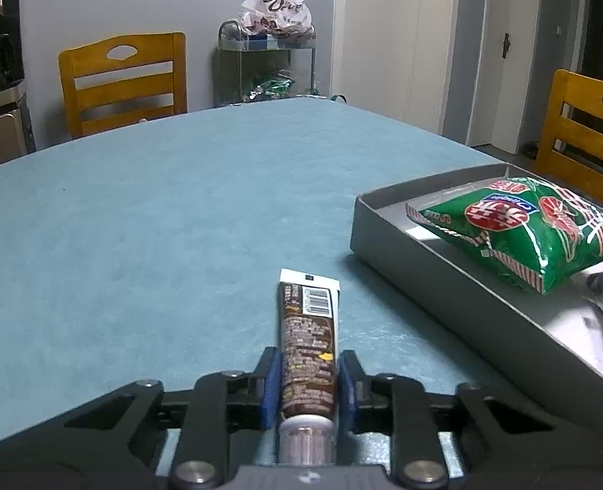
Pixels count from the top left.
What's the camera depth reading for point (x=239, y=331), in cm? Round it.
about 19 centimeters

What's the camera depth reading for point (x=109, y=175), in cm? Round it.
about 37 centimeters

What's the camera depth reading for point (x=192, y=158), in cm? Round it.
about 40 centimeters

